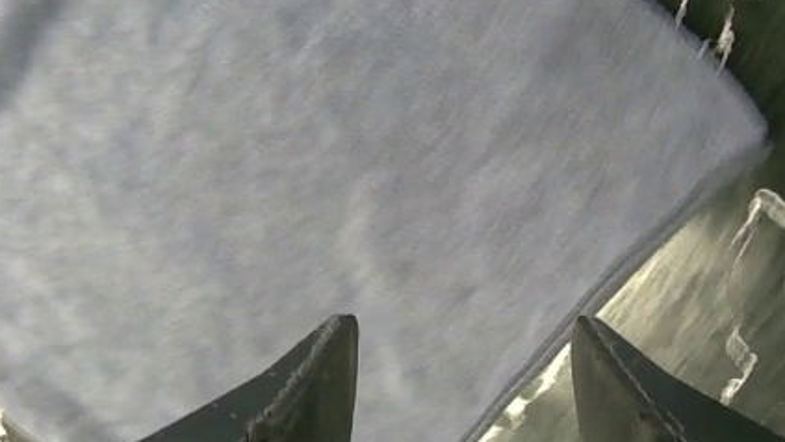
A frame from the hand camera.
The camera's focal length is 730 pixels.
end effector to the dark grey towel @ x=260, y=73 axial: 4.6 inches.
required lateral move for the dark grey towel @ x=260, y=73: Left.
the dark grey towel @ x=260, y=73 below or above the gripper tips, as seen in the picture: Above.
